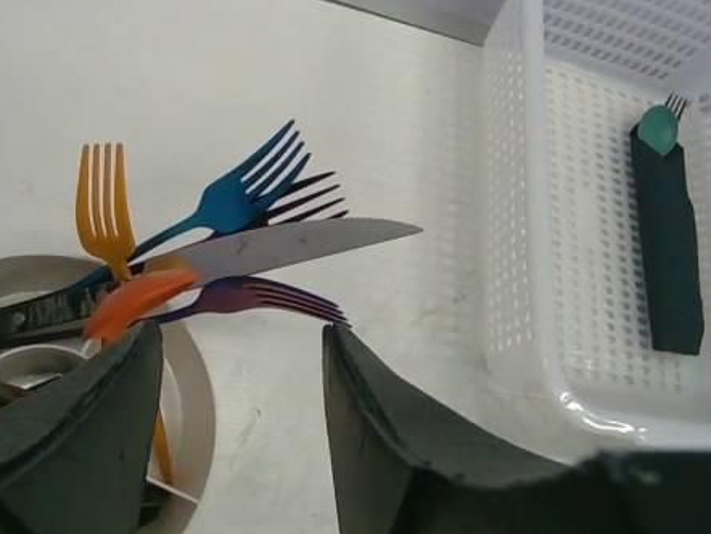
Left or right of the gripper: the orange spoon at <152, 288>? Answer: left
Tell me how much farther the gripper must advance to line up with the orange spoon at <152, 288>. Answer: 0.033 meters
